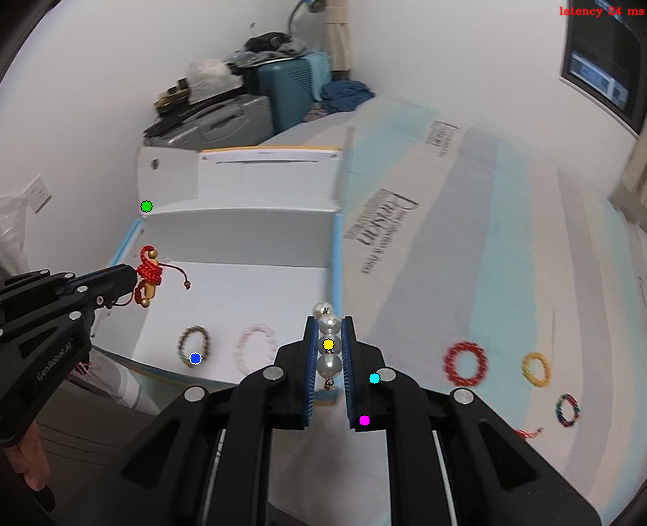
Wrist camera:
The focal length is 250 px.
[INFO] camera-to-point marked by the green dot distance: 358 mm
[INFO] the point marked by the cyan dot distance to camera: 73 mm
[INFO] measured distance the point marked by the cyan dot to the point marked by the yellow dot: 46 mm
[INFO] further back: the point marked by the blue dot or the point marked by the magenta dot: The point marked by the blue dot
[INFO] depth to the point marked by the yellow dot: 116 mm
